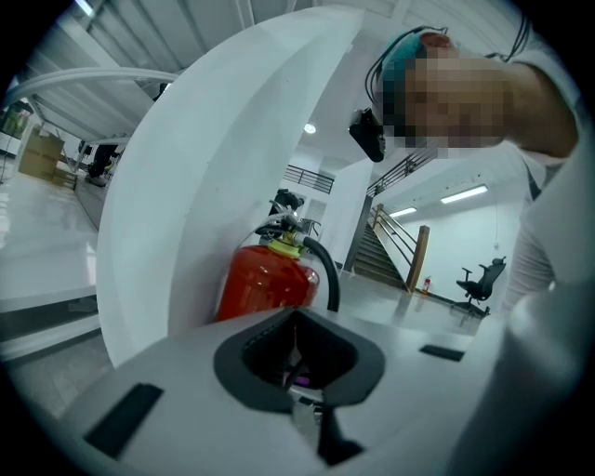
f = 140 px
<question>Is the separation between the spot at pixel 281,301 and the camera under 30cm?</question>
<answer>Yes.</answer>
<question>Which is further into the scene, the spot at pixel 231,230 or the spot at pixel 237,273?</question>
<answer>The spot at pixel 231,230.</answer>
<question>Could you estimate how far the spot at pixel 416,192 is from the camera?</question>
<answer>Roughly 271.5cm.</answer>
<question>How far back from the lens is the spot at pixel 225,198?</question>
<answer>Roughly 14.3cm.</answer>
